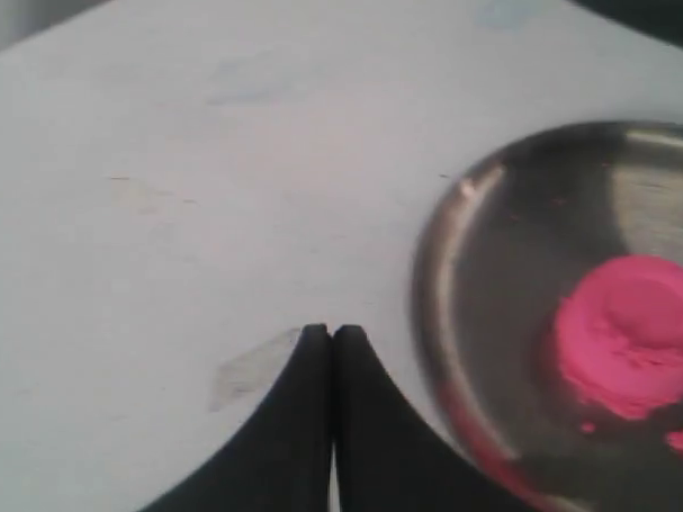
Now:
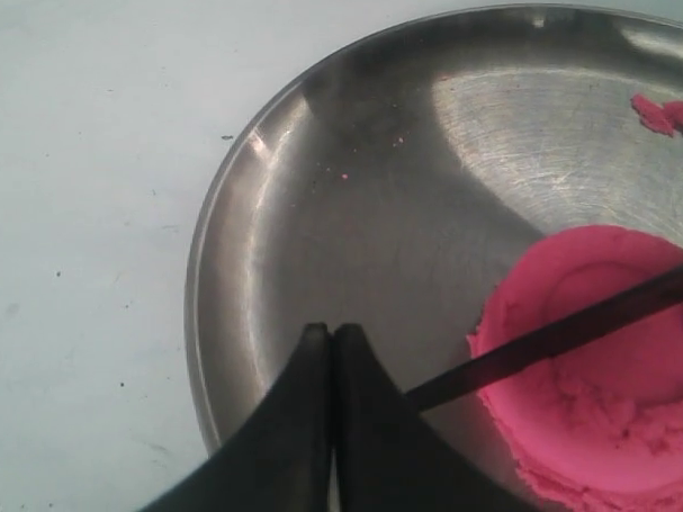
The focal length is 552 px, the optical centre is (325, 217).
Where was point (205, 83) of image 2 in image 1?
[436, 138]
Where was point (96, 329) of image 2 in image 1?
[361, 272]
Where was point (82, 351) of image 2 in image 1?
[354, 282]
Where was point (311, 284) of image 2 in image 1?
[483, 277]
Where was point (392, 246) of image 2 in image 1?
[538, 268]
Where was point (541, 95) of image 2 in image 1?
[671, 190]
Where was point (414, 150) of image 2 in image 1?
[567, 210]
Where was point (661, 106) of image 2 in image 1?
out of view
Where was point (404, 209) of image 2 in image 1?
[551, 247]
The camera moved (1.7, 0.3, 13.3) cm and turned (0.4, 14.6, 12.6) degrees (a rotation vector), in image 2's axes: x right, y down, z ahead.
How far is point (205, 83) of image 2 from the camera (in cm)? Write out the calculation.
Match in image 1: (436, 138)
Lens distortion: small
Without the rotation = (436, 138) rotated by (-0.4, -14.6, -12.6) degrees = (276, 136)
Parallax in x = 276 - 205 = 71 px
Pixels from centre = 276 - 325 = -49 px
Depth = (focal length * move right - pixels from centre * move ahead) / parallax = (552 * 1.7 - (-49) * 13.3) / 71 = (938.4 - (-651.7)) / 71 = 1590.1 / 71 = 22.4 cm
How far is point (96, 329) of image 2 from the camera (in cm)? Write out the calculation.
Match in image 1: (361, 272)
Lens distortion: small
Without the rotation = (361, 272) rotated by (-0.4, -14.6, -12.6) degrees = (232, 283)
Parallax in x = 232 - 96 = 136 px
Pixels from centre = 232 - 325 = -93 px
Depth = (focal length * move right - pixels from centre * move ahead) / parallax = (552 * 1.7 - (-93) * 13.3) / 136 = (938.4 - (-1236.9)) / 136 = 2175.3 / 136 = 16.0 cm
